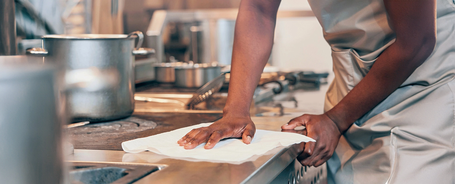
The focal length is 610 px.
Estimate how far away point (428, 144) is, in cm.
139.5
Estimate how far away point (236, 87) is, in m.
1.49
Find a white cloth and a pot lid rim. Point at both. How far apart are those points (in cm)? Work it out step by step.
White cloth: pixel (218, 150), depth: about 118.4 cm
Pot lid rim: pixel (88, 36), depth: about 151.0 cm
Gap across the image: about 41.3 cm
Depth gap = 151.0 - 118.4 = 32.6 cm
Distance = sqrt(gap across the image^2 + depth gap^2) = sqrt(41.3^2 + 32.6^2) = 52.6 cm
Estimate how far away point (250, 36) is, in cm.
156.0
